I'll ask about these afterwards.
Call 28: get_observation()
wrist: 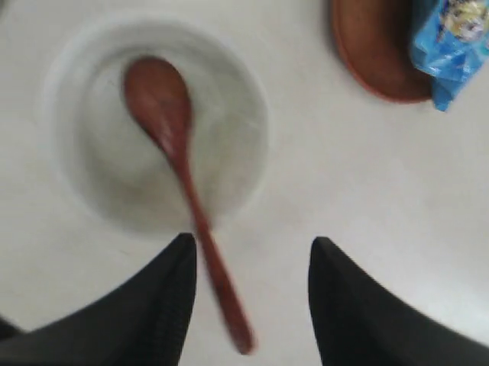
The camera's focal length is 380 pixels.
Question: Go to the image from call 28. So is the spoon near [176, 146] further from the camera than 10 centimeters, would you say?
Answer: Yep.

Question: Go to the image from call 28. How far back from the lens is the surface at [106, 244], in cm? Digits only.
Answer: 28.0

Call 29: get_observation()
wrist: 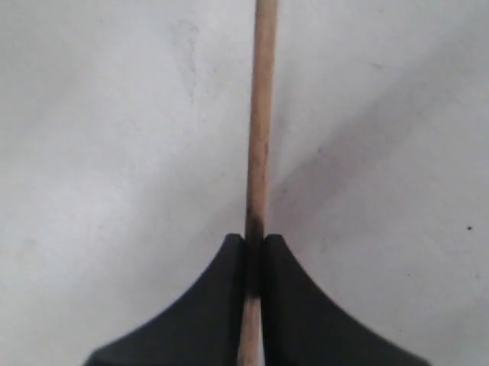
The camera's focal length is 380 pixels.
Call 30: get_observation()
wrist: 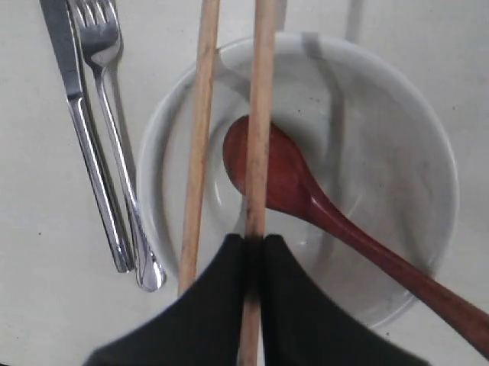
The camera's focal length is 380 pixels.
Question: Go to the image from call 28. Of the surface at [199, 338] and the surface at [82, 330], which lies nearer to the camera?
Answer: surface at [82, 330]

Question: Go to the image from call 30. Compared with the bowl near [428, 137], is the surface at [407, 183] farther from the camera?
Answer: Yep.

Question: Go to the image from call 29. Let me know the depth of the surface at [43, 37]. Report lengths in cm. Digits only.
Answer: 12.7

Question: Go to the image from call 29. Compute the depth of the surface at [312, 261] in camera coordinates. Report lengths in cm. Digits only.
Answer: 14.2

